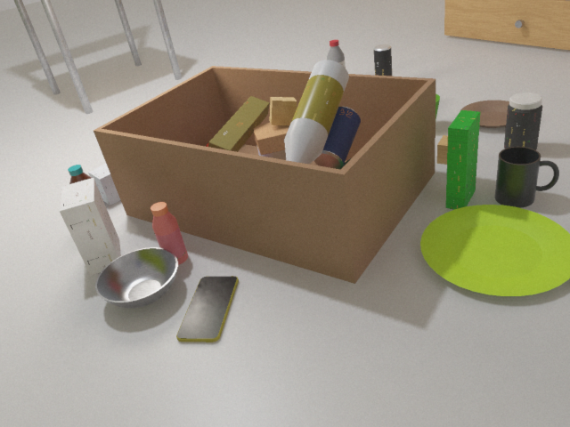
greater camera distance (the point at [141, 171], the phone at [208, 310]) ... The point at [141, 171]
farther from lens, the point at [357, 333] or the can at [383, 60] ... The can at [383, 60]
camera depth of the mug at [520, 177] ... 94 cm
